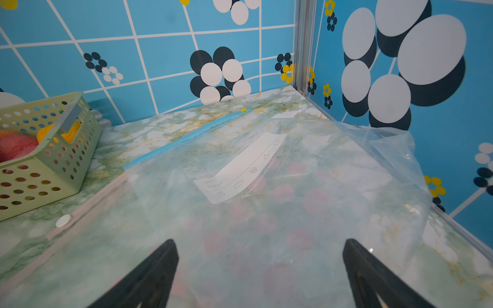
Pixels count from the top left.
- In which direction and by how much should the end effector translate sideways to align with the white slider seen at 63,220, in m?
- 0.270 m to the left
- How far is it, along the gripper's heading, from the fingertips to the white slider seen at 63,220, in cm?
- ~10.9 cm
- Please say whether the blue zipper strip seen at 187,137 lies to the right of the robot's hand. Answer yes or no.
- no
